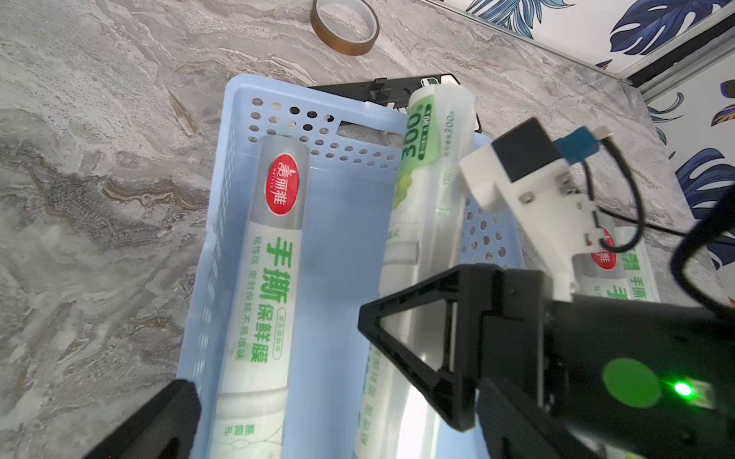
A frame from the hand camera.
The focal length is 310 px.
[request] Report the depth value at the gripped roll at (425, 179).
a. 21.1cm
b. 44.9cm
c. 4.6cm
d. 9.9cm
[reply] a
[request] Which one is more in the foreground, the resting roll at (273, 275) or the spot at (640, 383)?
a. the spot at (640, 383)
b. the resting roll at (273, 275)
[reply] a
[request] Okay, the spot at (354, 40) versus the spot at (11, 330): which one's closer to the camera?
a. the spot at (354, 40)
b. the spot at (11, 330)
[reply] b
